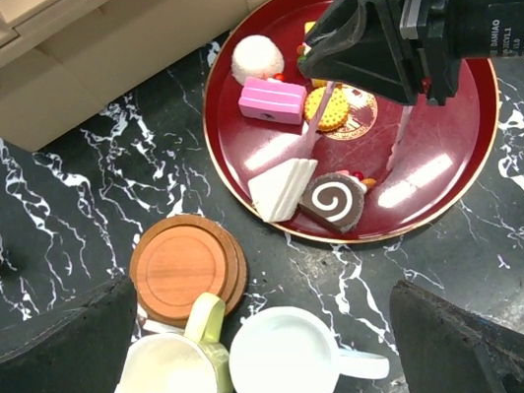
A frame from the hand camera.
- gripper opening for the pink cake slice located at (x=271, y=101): 4.1 cm
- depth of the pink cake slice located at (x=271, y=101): 44.2 cm
